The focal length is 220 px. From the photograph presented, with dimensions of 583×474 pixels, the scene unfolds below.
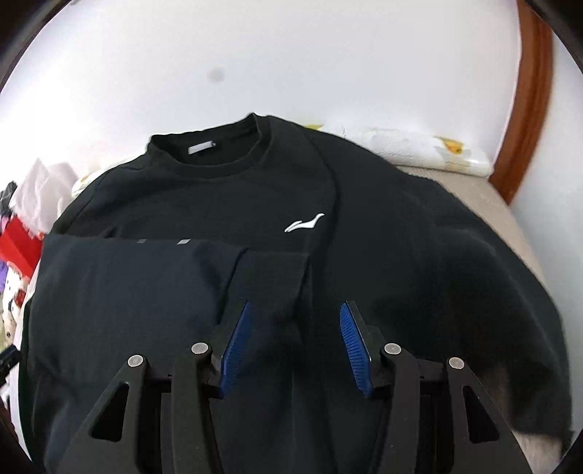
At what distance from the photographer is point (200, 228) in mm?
212

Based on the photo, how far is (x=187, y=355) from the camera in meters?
0.069

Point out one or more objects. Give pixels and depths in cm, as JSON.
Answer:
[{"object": "sweatshirt", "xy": [255, 204], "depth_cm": 22.7}, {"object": "white logo", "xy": [305, 225], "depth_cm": 20.7}]

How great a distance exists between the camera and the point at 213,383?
6.2cm

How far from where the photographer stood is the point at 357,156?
0.259m

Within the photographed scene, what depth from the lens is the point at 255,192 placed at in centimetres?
23.7

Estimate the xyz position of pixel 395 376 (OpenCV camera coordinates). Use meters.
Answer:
(0.034, 0.043, 0.060)

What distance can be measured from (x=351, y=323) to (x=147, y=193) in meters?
0.293

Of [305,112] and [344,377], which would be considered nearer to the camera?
[344,377]

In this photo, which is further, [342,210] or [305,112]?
[305,112]

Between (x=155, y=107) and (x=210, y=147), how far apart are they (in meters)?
0.159

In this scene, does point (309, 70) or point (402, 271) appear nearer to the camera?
point (402, 271)

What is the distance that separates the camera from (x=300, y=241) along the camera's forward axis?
19.5 centimetres

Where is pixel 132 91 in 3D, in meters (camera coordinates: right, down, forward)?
(-0.275, -0.264, 0.235)

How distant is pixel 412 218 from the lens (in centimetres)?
20.0

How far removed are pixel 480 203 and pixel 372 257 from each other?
19.0cm

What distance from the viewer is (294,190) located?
0.773ft

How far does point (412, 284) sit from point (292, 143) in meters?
0.208
